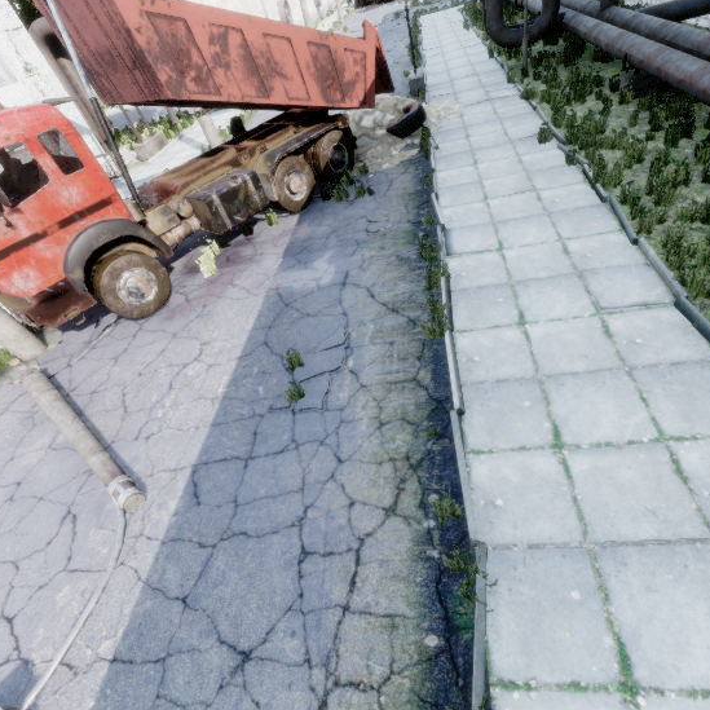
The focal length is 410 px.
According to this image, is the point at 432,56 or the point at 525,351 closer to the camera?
the point at 525,351

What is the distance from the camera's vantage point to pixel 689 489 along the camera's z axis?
3.72 m

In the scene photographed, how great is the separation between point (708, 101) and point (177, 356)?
1078cm

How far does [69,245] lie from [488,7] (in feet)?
50.2

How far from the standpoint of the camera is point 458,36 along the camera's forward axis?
22.5 metres

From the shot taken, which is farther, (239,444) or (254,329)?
(254,329)

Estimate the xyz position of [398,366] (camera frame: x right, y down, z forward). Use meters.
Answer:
(0.63, 0.15, 5.80)

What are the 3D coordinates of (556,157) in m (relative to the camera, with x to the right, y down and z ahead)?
(4.65, -4.56, 9.09)

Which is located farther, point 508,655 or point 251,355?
point 251,355

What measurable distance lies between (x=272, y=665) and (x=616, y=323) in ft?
17.8

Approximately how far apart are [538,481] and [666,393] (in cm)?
183

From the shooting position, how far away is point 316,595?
402 centimetres

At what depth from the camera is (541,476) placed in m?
4.19

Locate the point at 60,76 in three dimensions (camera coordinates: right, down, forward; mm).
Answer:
(-11810, -11216, 16897)

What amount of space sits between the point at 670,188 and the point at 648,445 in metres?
5.67

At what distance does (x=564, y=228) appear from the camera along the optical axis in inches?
279

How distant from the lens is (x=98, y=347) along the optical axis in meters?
8.25

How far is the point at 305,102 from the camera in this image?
9.21 metres

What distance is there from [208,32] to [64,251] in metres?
4.62

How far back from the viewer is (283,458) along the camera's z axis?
17.1 feet

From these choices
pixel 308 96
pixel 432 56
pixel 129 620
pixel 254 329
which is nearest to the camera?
pixel 129 620

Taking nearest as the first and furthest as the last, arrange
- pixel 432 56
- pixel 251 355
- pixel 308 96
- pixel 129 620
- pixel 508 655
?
pixel 508 655 → pixel 129 620 → pixel 251 355 → pixel 308 96 → pixel 432 56

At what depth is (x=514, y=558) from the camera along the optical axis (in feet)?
12.3
